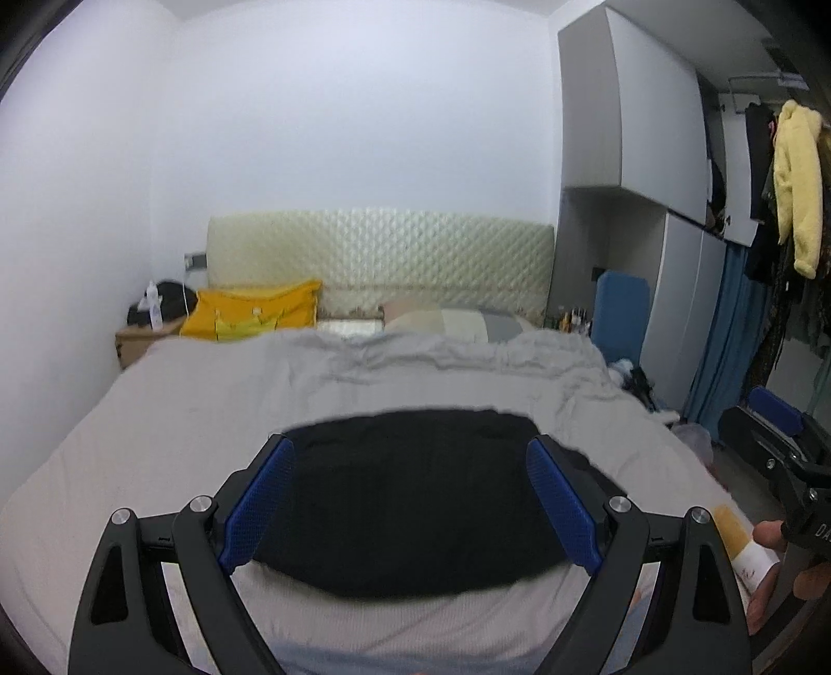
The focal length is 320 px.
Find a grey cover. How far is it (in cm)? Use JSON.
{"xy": [207, 405], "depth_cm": 73.8}
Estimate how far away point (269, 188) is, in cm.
131.5
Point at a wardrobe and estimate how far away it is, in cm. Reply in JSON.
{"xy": [623, 155], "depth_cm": 93.3}
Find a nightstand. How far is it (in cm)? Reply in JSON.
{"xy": [139, 342], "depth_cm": 112.2}
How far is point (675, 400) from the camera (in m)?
1.52
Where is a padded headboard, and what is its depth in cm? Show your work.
Pixel: (378, 259)
Endpoints: (379, 305), (381, 208)
Size in pixels = sqrt((381 - 379)^2 + (305 - 208)^2) = 97 px
Physical size: about 45.8 cm
Depth = focal length * physical size / size in pixels = 320 * 45.8 / 97 = 151.1 cm
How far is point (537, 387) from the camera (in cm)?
94.7
